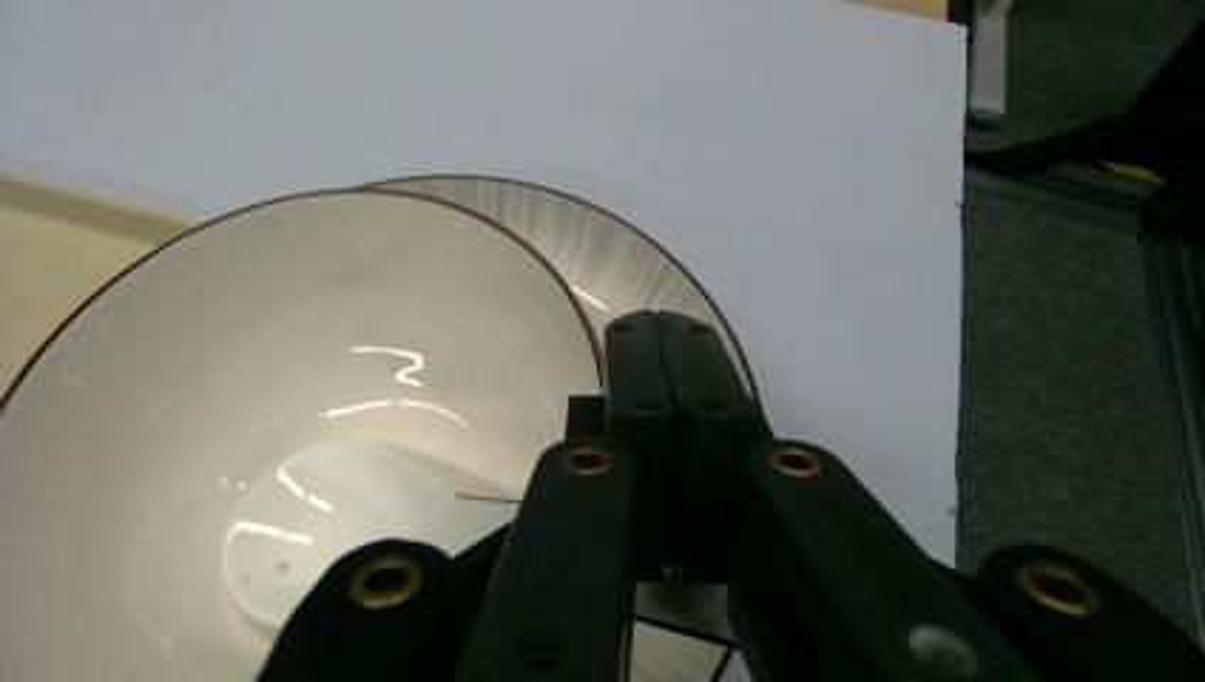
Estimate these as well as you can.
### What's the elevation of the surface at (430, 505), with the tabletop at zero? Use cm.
Roughly 2.0 cm

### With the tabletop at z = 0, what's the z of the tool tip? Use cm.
Roughly 8.0 cm

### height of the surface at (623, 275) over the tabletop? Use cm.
Roughly 2.5 cm

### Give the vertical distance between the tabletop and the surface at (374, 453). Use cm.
Roughly 2.3 cm

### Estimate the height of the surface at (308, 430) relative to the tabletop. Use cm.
Roughly 2.9 cm

